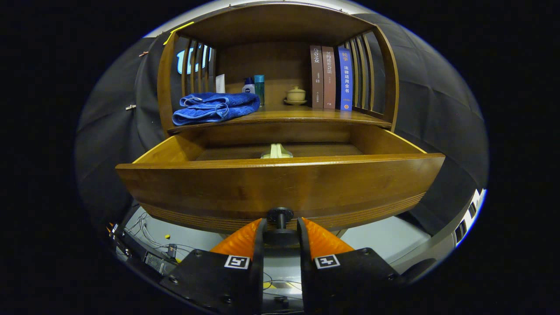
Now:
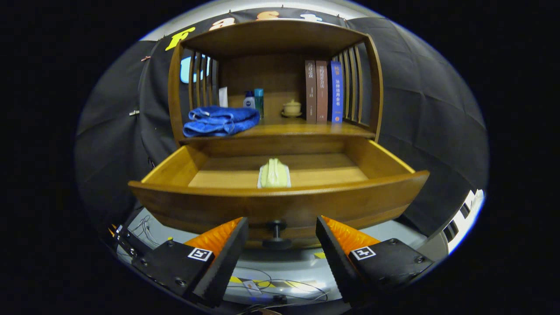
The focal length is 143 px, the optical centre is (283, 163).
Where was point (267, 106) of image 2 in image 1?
[268, 94]
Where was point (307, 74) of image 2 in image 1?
[312, 59]
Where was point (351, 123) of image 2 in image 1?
[362, 112]
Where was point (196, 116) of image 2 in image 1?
[187, 102]
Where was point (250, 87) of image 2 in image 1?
[250, 74]
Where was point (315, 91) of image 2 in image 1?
[322, 77]
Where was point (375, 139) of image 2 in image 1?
[391, 128]
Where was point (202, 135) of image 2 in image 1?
[193, 122]
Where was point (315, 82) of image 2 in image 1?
[322, 67]
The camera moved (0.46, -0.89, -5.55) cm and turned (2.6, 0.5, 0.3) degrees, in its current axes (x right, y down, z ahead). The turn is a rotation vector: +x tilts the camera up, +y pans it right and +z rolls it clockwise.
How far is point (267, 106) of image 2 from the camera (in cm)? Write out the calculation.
In image 1: (268, 94)
Lens distortion: too large to triangulate
Depth by eye ≈ 60.6 cm
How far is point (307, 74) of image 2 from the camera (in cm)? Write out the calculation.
In image 1: (312, 59)
Lens distortion: too large to triangulate
Depth by eye ≈ 38.8 cm
